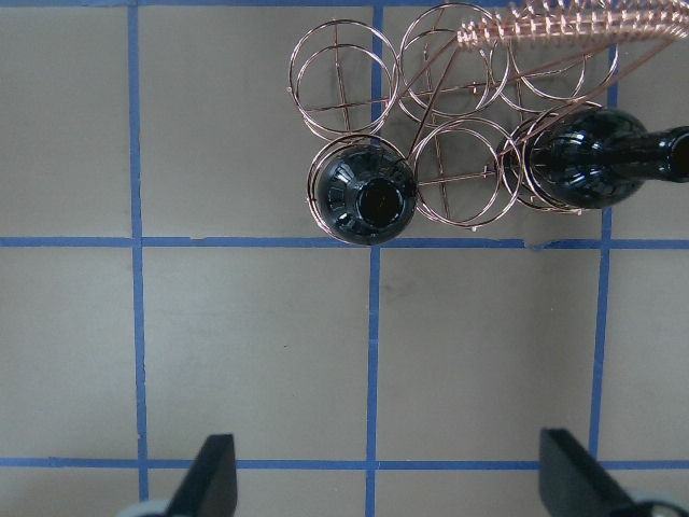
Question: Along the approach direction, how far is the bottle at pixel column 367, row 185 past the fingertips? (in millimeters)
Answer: About 100 millimeters

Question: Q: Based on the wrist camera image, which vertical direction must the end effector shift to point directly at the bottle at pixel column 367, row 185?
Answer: Up

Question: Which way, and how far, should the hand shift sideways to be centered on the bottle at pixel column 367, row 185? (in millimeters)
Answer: 2 millimeters to the left

